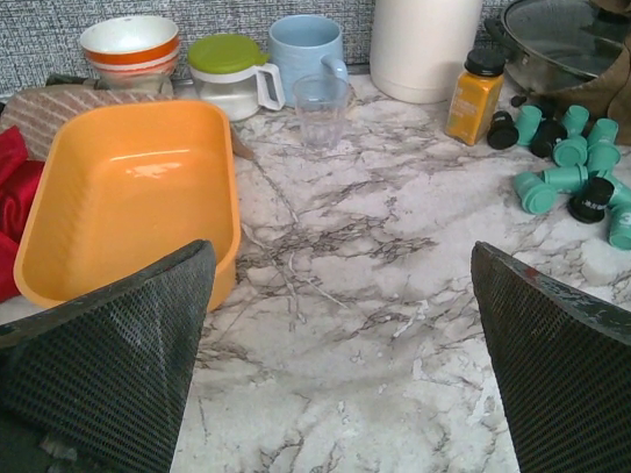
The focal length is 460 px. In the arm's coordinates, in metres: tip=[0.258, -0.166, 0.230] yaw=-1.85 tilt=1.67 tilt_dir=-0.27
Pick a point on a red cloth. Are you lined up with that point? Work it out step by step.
Red cloth: at (6, 179)
Going straight down, the gripper lands at: (319, 458)
Gap right in the picture ≈ -0.311 m
Gap up in the picture ≈ 0.224 m
Picture right, in the arm's axes = (cos(yaw), sin(yaw)) = (cos(-1.85), sin(-1.85)) = (-0.276, -0.961)
Picture up, in the arm's axes = (-sin(yaw), cos(yaw)) = (0.961, -0.276)
Move = gap right × picture right + gap up × picture up = -0.311 × (-0.276, -0.961) + 0.224 × (0.961, -0.276) = (0.301, 0.237) m
Target = tip + move = (0.258, -0.166) + (0.301, 0.237) = (0.559, 0.071) m
Distance to move = √(0.301² + 0.237²) = 0.383 m
Lined up (within 0.02 m)? 0.383 ≥ 0.02, so no
